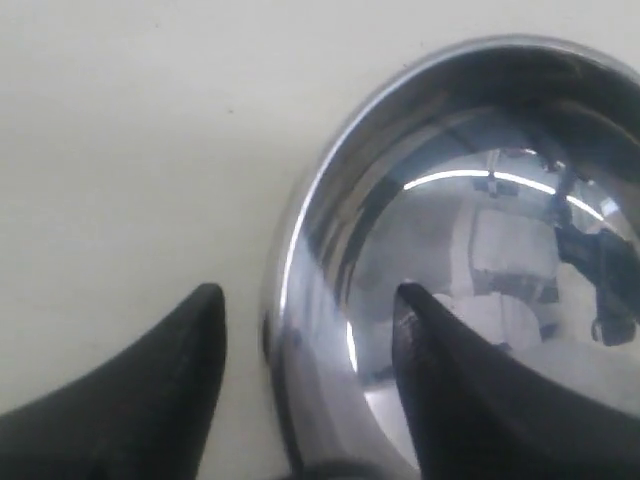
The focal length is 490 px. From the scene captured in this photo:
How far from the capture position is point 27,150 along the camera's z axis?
15.3 cm

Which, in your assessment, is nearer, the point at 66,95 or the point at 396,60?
the point at 66,95

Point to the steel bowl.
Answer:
[480,229]

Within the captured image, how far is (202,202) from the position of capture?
164 millimetres

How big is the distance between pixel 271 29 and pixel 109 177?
7.8cm

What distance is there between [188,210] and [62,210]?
3.7cm

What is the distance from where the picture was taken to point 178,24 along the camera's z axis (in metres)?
0.172

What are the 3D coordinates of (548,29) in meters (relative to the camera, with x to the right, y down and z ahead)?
(0.099, -0.081, 0.213)

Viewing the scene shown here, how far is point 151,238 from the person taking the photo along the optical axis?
0.158m

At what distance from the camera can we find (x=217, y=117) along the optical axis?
0.170 meters

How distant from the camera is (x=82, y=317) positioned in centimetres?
15.0

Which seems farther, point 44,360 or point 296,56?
point 296,56

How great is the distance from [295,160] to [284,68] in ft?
0.114

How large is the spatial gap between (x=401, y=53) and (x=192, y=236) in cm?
10.6

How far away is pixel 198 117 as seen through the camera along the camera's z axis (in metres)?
0.169

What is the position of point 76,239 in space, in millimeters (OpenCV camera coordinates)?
(-74, 7, 153)

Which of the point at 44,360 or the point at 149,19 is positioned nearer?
the point at 44,360

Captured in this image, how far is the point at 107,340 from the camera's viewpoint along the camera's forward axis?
5.93 inches
